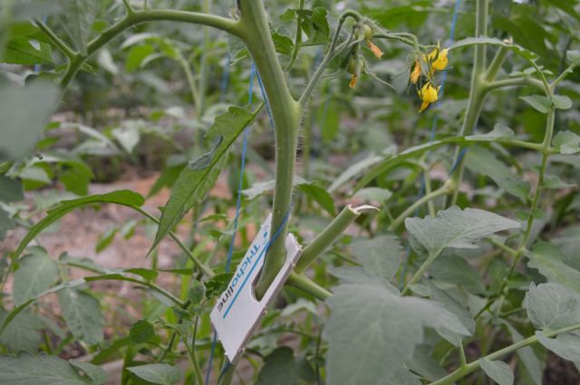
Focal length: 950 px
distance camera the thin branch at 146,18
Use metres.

About 0.544 m.

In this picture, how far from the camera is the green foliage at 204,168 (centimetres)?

About 60.8 cm.

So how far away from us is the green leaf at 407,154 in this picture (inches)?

About 29.9 in.

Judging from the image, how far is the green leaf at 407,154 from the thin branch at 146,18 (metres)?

About 0.287 m.

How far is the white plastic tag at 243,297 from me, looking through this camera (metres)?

About 0.627 m.

